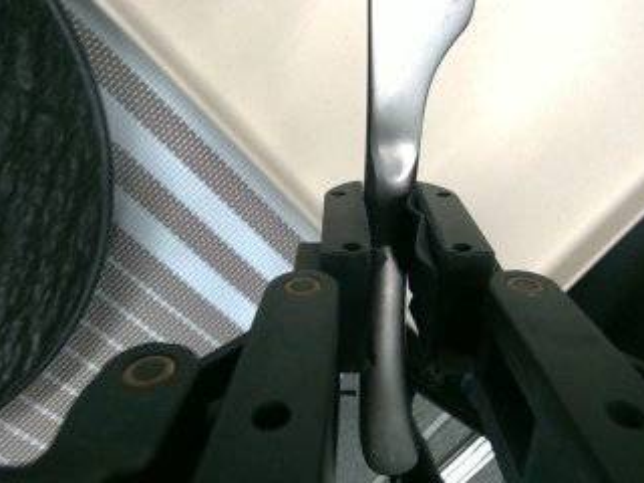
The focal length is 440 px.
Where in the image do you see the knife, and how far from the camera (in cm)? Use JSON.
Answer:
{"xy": [403, 111], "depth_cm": 9.0}

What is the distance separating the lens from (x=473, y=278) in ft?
0.261

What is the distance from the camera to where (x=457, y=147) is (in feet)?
0.603

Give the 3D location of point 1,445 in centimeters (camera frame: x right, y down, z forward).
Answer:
(-12.6, 8.1, 18.2)

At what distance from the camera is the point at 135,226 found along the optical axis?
6.79 inches

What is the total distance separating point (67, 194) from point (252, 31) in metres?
0.085

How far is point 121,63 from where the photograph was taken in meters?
0.158

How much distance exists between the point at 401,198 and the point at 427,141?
0.307 ft

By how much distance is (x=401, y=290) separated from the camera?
3.98 inches

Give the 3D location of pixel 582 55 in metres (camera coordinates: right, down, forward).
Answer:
(0.116, -0.083, 0.184)

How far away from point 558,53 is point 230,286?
17.3 cm

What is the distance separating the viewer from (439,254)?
0.082m

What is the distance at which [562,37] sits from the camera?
18.1cm

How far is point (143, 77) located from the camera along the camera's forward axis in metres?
0.161

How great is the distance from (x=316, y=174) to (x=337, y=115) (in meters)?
0.024

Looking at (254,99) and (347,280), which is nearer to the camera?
(347,280)

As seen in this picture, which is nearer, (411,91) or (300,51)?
(411,91)

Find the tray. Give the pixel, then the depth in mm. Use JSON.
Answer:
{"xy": [574, 129], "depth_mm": 192}

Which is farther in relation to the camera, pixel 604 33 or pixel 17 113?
pixel 604 33
